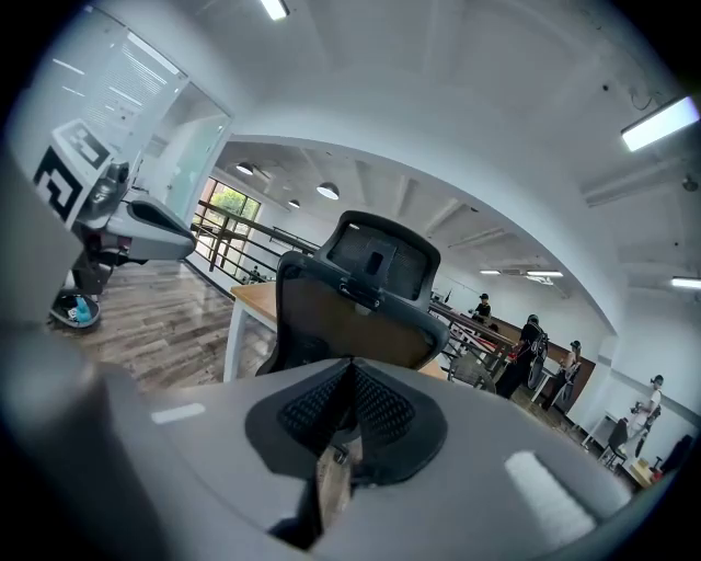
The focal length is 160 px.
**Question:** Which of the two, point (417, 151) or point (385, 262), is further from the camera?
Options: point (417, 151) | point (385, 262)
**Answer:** point (417, 151)

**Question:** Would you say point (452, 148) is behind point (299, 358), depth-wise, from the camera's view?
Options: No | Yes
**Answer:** Yes

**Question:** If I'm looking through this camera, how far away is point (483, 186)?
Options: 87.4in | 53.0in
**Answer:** 53.0in

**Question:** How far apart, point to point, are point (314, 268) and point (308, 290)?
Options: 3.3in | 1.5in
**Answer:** 3.3in

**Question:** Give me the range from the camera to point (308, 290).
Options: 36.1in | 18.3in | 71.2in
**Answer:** 18.3in

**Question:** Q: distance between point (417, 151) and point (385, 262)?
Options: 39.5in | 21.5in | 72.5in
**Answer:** 72.5in

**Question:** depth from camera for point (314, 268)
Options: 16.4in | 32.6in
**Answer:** 16.4in

